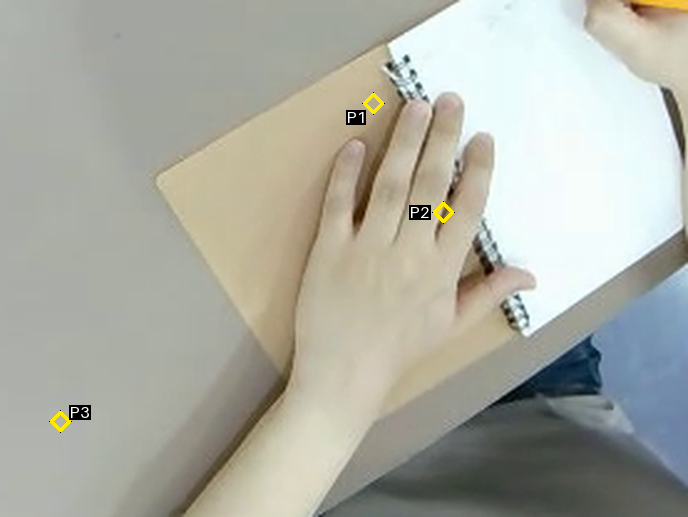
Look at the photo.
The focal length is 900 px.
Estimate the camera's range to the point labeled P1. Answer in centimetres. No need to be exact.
46
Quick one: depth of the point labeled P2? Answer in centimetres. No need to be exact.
47
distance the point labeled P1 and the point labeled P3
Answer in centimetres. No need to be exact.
25
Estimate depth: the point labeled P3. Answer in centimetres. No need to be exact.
49
